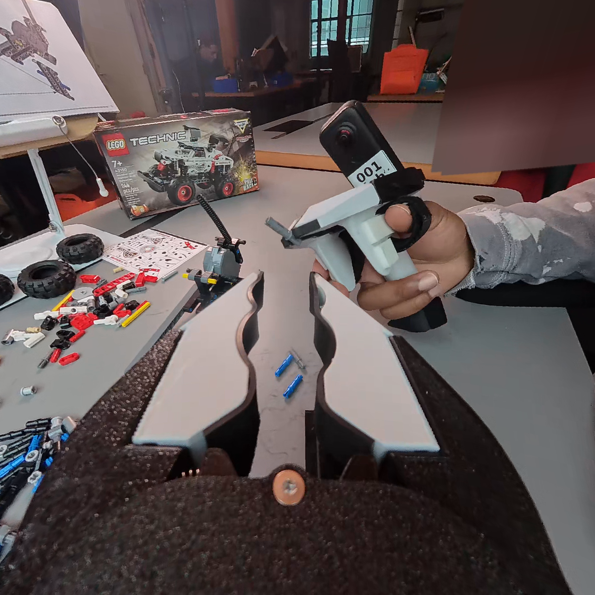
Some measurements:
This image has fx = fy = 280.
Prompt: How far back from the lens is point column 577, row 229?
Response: 27.0cm

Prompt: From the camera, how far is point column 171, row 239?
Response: 44.8cm

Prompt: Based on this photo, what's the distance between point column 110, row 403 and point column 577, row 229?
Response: 37.4cm

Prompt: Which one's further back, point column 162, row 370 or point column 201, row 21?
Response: point column 201, row 21

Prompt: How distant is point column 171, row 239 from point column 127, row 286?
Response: 13.4cm

